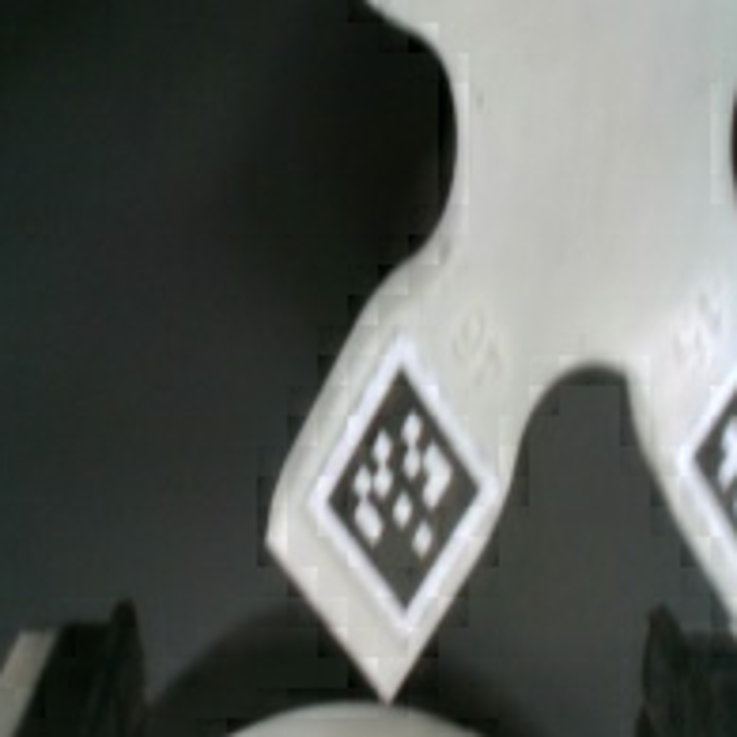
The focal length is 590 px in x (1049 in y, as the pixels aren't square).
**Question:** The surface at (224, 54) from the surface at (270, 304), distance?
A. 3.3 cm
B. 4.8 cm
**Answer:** A

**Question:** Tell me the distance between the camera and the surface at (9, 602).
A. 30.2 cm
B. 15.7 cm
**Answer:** B

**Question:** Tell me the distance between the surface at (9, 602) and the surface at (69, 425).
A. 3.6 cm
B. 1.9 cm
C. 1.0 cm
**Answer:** A

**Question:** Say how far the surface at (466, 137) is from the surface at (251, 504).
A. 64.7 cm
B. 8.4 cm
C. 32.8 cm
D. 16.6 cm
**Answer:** B

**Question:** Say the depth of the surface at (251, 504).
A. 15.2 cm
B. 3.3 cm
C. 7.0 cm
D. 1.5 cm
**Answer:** A

